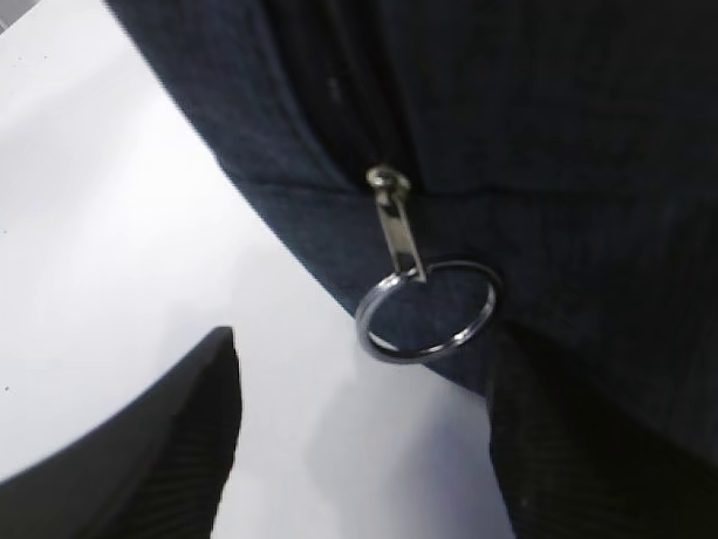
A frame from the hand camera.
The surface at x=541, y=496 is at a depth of nine centimetres.
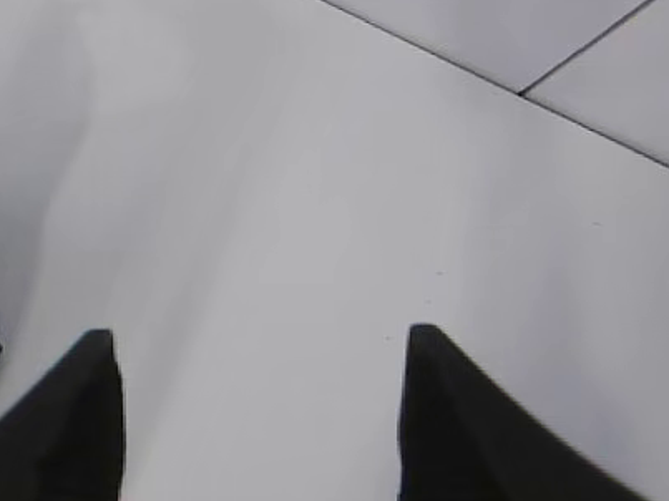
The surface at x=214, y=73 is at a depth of forty-three centimetres.
